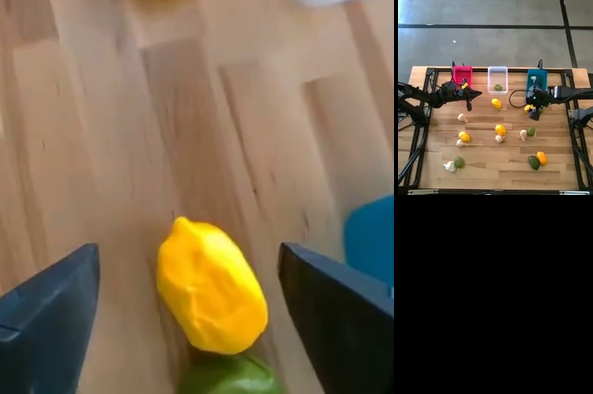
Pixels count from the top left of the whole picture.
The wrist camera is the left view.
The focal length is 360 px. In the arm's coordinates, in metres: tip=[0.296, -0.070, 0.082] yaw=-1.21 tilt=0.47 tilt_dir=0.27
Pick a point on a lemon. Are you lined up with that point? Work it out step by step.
Lemon: pixel (210, 287)
Spot straight below the gripper: (178, 251)
Gap right in the picture ≈ 0.014 m
Gap up in the picture ≈ -0.016 m
Picture right, in the arm's axes = (cos(yaw), sin(yaw)) = (cos(-1.21), sin(-1.21)) = (0.353, -0.936)
Picture up, in the arm's axes = (-sin(yaw), cos(yaw)) = (0.936, 0.353)
Move = gap right * picture right + gap up * picture up = 0.014 * (0.353, -0.936) + (-0.016) * (0.936, 0.353) = (-0.010, -0.019) m
Goal = tip + move = (0.296, -0.070) + (-0.010, -0.019) = (0.286, -0.089) m
Distance to move = sqrt((-0.010)^2 + (-0.019)^2) = 0.021 m
Lined up (within 0.02 m)? 0.021 >= 0.02, so no
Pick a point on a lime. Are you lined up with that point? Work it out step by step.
Lime: pixel (232, 377)
Spot straight below the gripper: (178, 251)
Gap right in the picture ≈ 0.026 m
Gap up in the picture ≈ -0.060 m
Picture right, in the arm's axes = (cos(yaw), sin(yaw)) = (cos(-1.21), sin(-1.21)) = (0.353, -0.936)
Picture up, in the arm's axes = (-sin(yaw), cos(yaw)) = (0.936, 0.353)
Move = gap right * picture right + gap up * picture up = 0.026 * (0.353, -0.936) + (-0.060) * (0.936, 0.353) = (-0.047, -0.046) m
Goal = tip + move = (0.296, -0.070) + (-0.047, -0.046) = (0.249, -0.116) m
Distance to move = sqrt((-0.047)^2 + (-0.046)^2) = 0.066 m
Lined up (within 0.02 m)? 0.066 >= 0.02, so no
